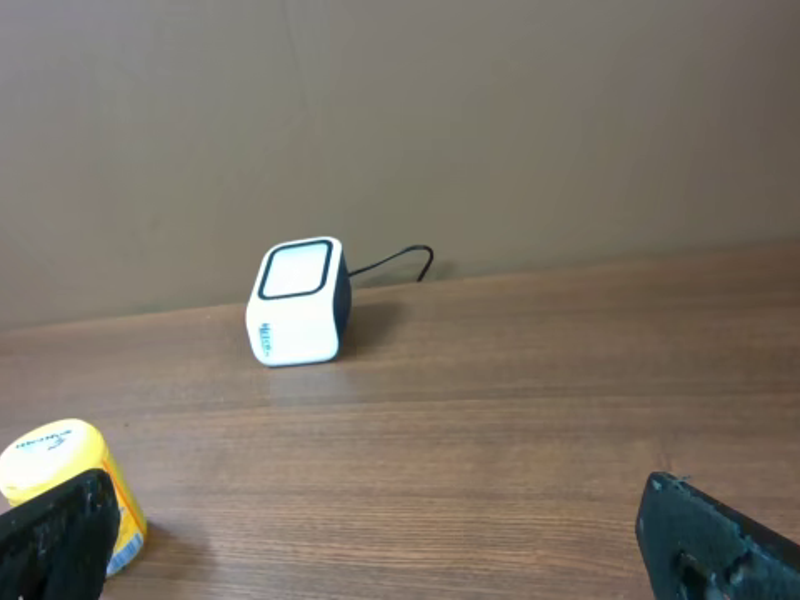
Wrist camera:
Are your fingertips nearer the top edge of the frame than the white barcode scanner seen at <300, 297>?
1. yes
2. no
2
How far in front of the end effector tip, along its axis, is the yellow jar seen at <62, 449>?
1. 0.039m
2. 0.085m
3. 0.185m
3
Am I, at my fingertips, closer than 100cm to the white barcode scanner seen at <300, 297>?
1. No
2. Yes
2
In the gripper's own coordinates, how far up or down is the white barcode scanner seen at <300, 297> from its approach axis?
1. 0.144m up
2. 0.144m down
2
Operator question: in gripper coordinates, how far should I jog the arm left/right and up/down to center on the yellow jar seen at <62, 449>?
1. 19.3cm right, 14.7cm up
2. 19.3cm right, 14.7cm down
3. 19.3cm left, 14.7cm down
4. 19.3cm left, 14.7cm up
3
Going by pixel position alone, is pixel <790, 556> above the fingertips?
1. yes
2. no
2
